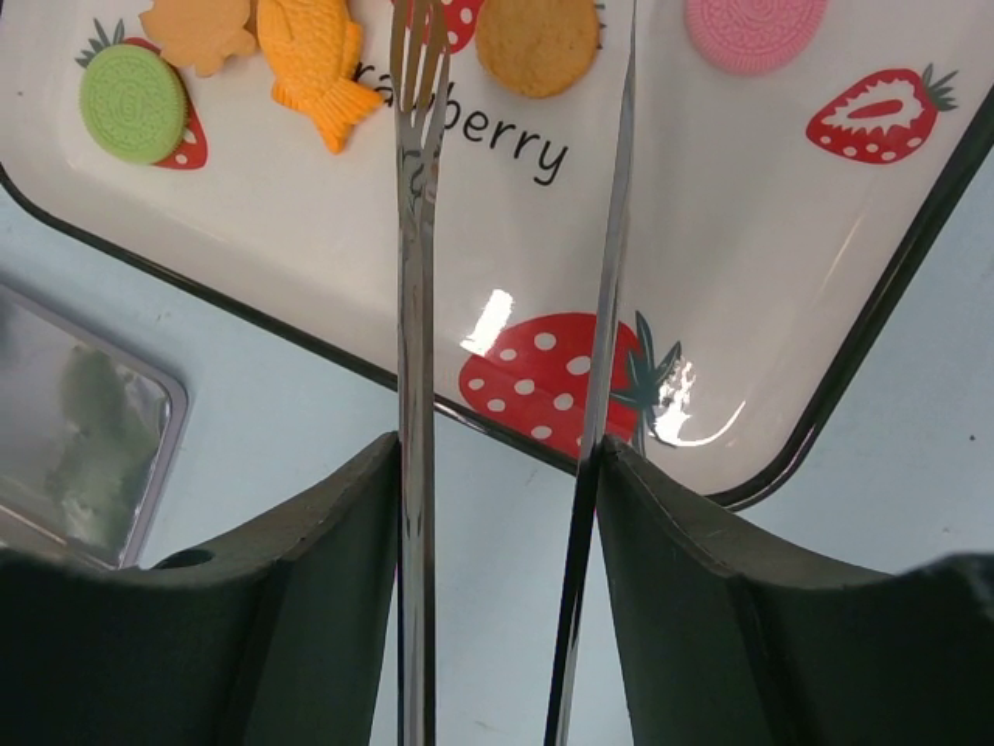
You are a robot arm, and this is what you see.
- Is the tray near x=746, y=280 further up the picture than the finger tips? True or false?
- true
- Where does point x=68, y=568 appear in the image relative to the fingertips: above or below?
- below
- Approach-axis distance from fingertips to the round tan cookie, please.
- 145 mm
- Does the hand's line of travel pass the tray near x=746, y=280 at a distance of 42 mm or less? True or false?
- false
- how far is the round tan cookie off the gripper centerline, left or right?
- right 13 mm
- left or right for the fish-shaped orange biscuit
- left
